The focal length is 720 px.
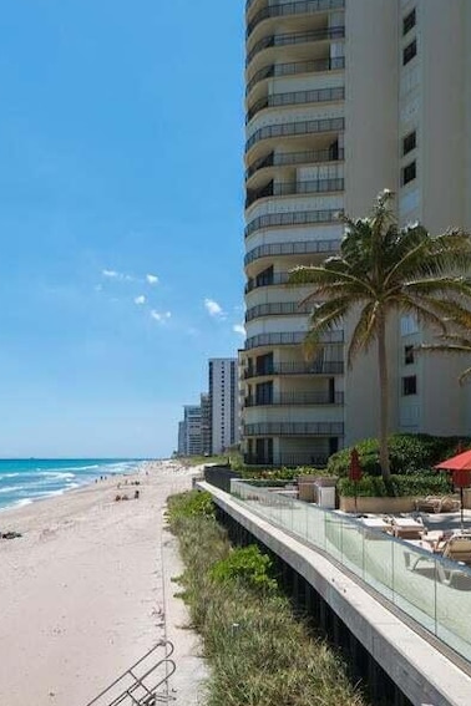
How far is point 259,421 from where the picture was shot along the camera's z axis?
44.5 meters

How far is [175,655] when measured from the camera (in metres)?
16.4

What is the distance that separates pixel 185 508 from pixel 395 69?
29443 millimetres

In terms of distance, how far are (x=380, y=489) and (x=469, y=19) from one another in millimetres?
30580

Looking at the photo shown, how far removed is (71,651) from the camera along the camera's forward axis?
17624 millimetres

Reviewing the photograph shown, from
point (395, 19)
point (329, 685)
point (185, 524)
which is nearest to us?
point (329, 685)

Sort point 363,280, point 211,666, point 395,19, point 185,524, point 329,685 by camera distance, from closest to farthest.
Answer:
1. point 329,685
2. point 211,666
3. point 363,280
4. point 185,524
5. point 395,19

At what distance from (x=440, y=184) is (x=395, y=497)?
22518 mm

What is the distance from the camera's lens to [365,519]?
2105 cm

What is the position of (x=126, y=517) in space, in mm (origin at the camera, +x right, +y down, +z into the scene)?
(-7999, 11903, 52929)

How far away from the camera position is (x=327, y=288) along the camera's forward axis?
2812cm

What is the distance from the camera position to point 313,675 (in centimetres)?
1160

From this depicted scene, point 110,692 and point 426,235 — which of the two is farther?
point 426,235

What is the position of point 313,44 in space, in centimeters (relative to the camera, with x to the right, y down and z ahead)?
(490, -1945, 4413)

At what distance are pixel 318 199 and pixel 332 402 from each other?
12.3 m

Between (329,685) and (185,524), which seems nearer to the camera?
(329,685)

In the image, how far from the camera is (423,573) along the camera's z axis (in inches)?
350

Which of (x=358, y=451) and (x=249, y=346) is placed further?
(x=249, y=346)

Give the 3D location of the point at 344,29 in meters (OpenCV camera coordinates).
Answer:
(6.81, -20.23, 43.85)

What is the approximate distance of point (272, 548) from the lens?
18.2 metres

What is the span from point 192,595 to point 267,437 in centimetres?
2359

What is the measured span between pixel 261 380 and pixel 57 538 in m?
15.5

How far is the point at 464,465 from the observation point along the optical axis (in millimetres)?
14913
